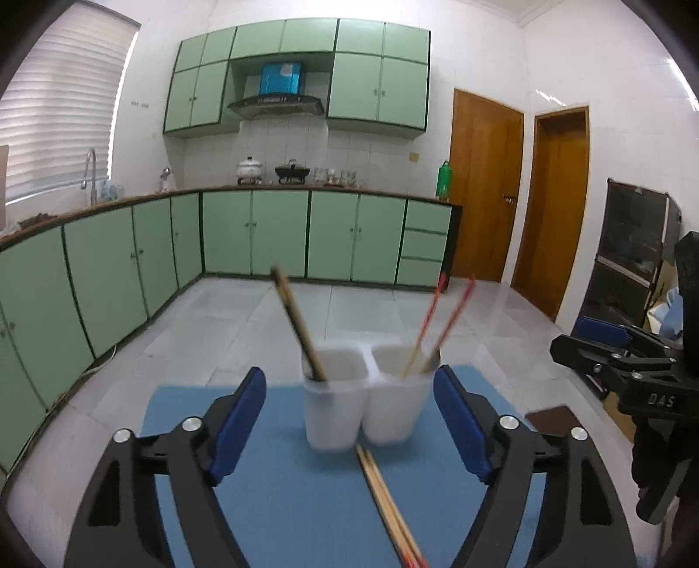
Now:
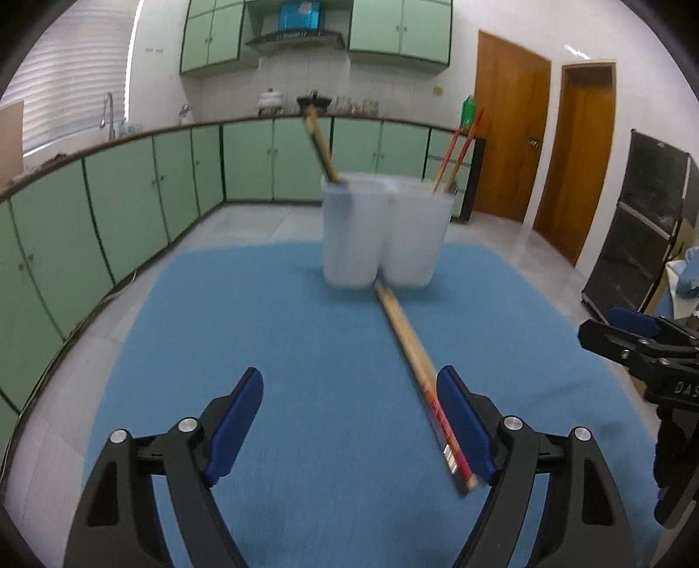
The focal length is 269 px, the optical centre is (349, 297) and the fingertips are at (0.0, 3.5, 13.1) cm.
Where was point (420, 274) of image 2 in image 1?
[401, 429]
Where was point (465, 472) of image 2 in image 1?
out of view
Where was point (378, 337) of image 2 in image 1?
[361, 507]
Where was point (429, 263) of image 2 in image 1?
[410, 420]
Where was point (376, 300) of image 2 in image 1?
[358, 465]
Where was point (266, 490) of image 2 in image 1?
out of view
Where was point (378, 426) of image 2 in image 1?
out of view
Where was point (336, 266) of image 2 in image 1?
[317, 434]
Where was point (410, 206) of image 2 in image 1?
[391, 391]
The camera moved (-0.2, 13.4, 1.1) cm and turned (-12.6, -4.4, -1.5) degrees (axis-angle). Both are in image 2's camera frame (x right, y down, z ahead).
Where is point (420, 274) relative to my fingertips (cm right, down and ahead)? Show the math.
Match in image 1: (401, 429)
Lens distortion: too large to triangulate
Depth by eye ~ 32.0 cm
Right of the camera ~ 8.8 cm
Down from the camera ~ -2.8 cm
Offset = (right, down, depth) - fingertips = (8.8, -2.8, 32.0) - (0.0, 3.5, 13.1) = (8.8, -6.3, 18.9) cm
Between the fingers? no
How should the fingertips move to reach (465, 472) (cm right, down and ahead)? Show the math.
Match in image 1: out of view, so can't triangulate
Depth by eye ~ 14.4 cm
Right of the camera ~ 8.1 cm
Down from the camera ~ 12.2 cm
Offset = (right, down, depth) - fingertips = (8.1, 12.2, 14.4) - (0.0, 3.5, 13.1) = (8.1, 8.7, 1.3) cm
Between the fingers? no
